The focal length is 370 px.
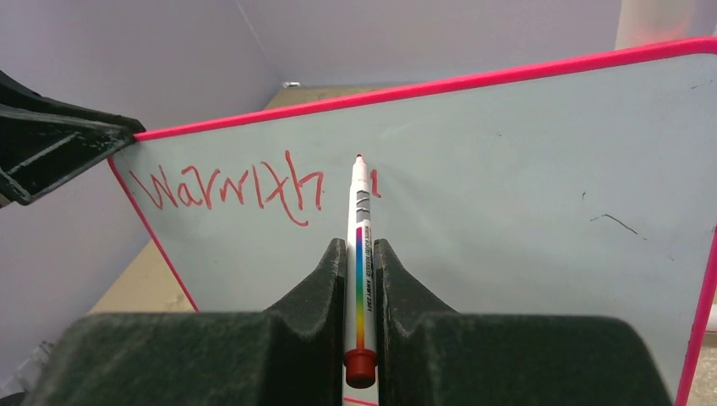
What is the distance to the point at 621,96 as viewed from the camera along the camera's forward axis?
0.161 meters

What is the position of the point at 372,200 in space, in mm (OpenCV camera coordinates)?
(5, -5, 238)

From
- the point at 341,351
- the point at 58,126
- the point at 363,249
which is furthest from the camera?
the point at 58,126

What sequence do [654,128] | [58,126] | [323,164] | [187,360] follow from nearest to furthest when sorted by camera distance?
[187,360] < [654,128] < [323,164] < [58,126]

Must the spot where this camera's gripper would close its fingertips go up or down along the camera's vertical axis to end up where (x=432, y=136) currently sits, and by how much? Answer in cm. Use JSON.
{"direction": "up", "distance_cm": 6.6}

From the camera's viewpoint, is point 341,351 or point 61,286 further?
point 61,286

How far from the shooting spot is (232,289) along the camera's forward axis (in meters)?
0.346

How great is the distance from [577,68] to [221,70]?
80.9 centimetres

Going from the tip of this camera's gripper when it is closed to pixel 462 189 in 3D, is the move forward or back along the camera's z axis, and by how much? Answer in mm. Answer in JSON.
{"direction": "forward", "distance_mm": 63}

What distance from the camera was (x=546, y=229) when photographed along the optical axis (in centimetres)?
20.4

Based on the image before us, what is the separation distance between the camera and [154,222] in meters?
0.338

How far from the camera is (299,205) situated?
262mm

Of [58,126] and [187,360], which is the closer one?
[187,360]

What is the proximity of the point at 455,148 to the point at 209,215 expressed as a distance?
0.210 metres

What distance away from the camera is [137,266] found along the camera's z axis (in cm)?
67.0

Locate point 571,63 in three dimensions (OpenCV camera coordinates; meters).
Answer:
(0.092, -0.064, 0.162)

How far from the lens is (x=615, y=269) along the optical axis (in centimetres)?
20.1

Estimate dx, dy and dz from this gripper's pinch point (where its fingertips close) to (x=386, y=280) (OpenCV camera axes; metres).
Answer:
(0.008, -0.007, -0.048)

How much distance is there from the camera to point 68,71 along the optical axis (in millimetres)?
586

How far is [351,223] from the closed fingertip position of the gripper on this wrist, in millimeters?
23

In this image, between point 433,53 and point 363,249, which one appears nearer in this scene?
point 363,249

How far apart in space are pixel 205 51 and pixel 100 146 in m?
0.591

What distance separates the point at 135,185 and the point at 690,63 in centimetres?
37.6

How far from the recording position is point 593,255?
20.1 centimetres

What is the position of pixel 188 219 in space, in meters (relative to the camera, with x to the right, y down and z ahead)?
(-0.154, 0.010, 0.317)

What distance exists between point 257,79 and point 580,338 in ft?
3.163

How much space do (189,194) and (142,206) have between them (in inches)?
2.65
